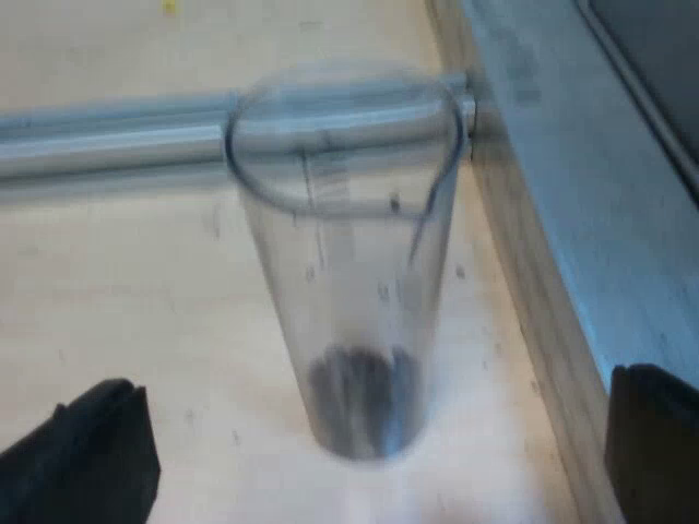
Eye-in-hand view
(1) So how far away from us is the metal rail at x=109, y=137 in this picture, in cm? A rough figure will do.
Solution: About 28 centimetres
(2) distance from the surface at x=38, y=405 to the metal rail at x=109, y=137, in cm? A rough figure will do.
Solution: About 12 centimetres
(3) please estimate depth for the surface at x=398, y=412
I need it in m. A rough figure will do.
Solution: About 0.20 metres
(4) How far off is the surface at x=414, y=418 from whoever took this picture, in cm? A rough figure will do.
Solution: About 21 centimetres
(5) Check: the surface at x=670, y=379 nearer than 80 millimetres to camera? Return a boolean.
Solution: False
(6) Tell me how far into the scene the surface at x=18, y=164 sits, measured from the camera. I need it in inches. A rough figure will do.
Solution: About 11 inches
